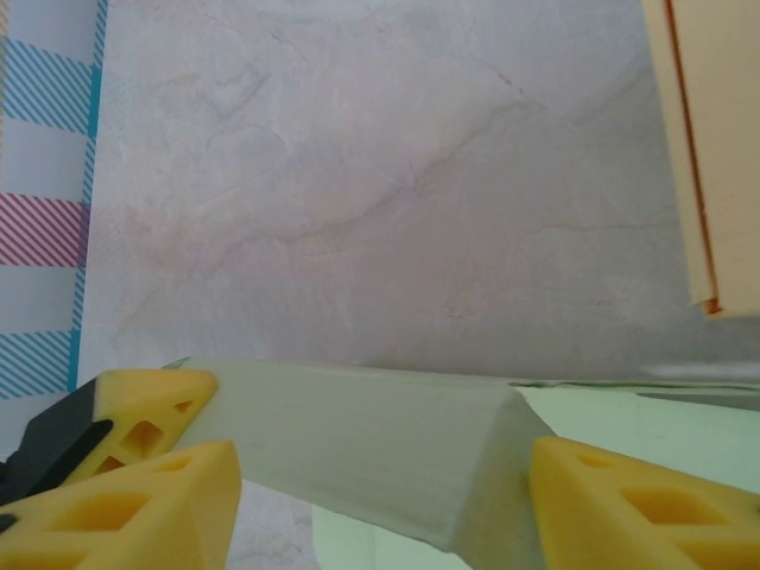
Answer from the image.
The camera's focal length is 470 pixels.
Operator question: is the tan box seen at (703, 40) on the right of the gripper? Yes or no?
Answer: yes
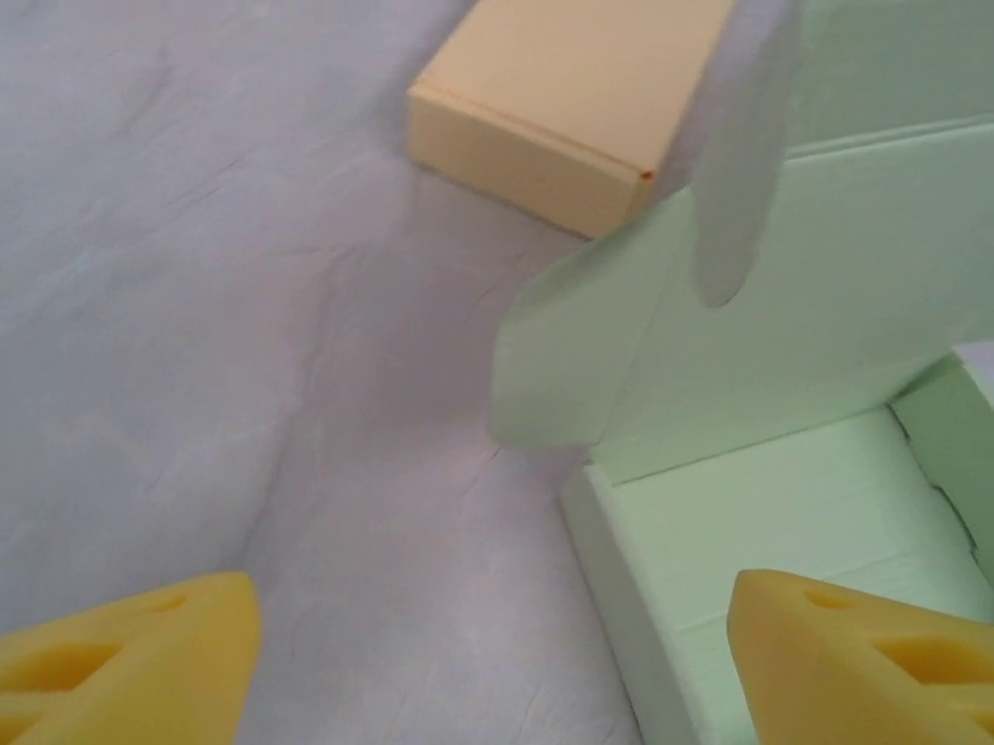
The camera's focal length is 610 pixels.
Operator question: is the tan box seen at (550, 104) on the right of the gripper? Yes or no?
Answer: yes
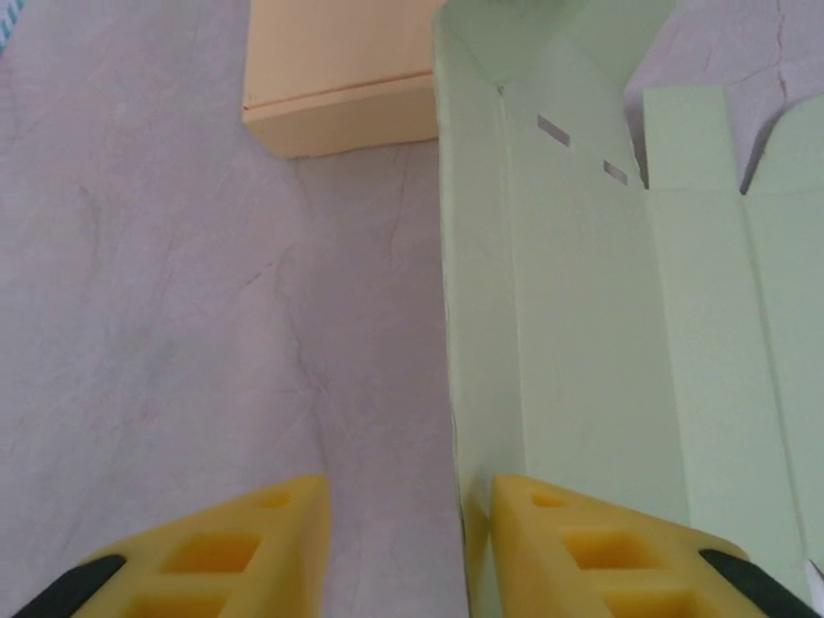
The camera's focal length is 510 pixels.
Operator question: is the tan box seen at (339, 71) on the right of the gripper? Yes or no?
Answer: no
